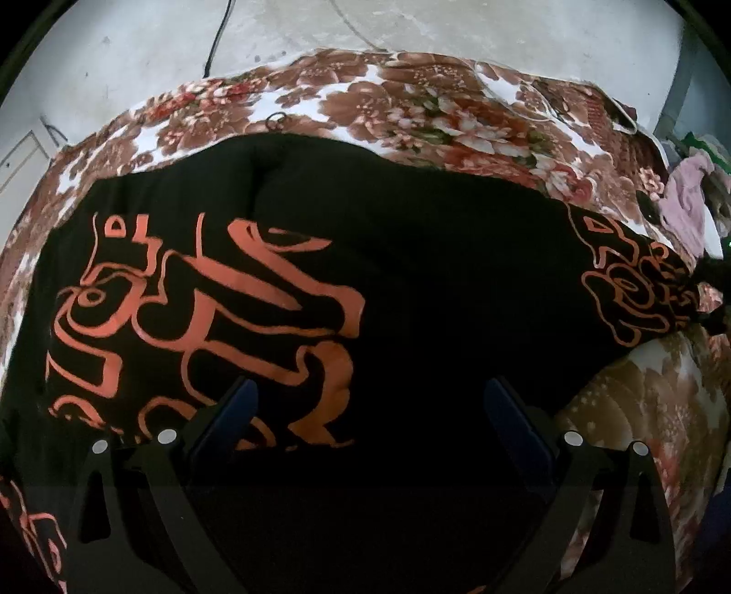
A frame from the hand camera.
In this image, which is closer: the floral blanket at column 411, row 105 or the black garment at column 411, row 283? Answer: The black garment.
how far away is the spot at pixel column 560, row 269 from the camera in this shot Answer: ~220 mm.
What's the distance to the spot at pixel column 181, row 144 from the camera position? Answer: ~352 mm.
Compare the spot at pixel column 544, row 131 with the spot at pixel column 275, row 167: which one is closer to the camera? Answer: The spot at pixel column 275, row 167.
